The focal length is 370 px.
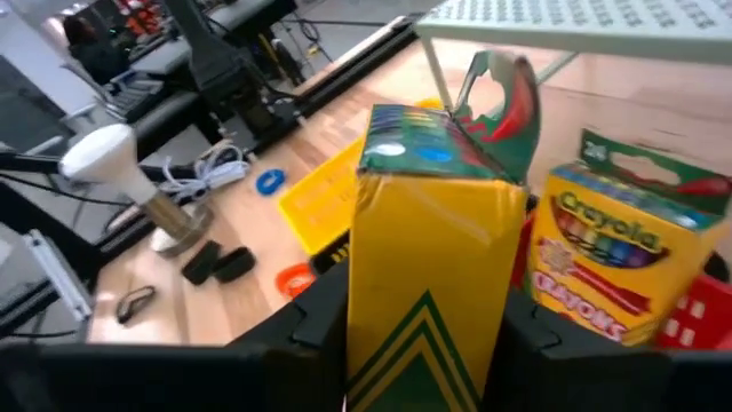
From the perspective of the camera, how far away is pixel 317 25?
15.816ft

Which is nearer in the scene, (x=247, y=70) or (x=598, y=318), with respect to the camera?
(x=598, y=318)

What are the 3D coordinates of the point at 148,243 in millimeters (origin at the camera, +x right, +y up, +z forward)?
(-351, -55, 595)

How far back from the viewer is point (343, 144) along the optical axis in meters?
0.544

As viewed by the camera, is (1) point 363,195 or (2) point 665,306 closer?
(1) point 363,195

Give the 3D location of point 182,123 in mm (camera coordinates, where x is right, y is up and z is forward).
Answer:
(-468, 218, 942)

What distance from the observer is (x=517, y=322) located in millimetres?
67

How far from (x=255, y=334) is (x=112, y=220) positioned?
73.2cm

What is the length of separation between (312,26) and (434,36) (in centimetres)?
507.9

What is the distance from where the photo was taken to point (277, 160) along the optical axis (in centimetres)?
60.4

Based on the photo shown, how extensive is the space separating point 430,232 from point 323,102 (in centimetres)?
65.1

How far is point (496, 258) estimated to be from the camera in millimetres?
66

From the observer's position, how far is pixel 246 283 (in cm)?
41.6

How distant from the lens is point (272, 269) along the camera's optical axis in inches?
16.25

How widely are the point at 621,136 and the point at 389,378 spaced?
0.351 meters

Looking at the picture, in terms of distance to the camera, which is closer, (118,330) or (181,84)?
(118,330)

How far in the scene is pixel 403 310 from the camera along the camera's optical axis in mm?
71
